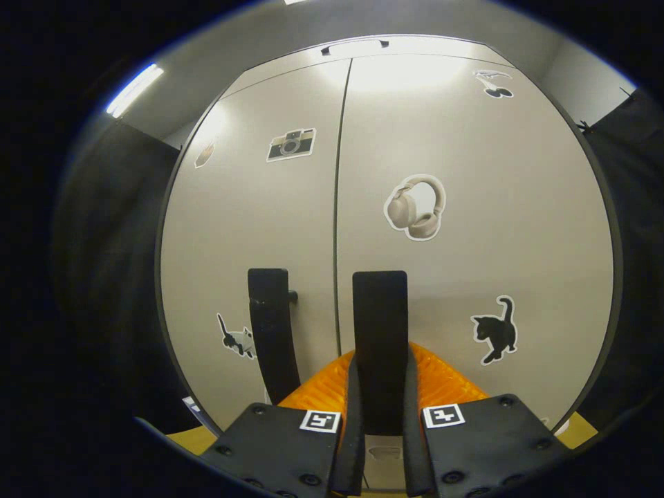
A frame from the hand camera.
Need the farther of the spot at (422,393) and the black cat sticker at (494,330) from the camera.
The black cat sticker at (494,330)
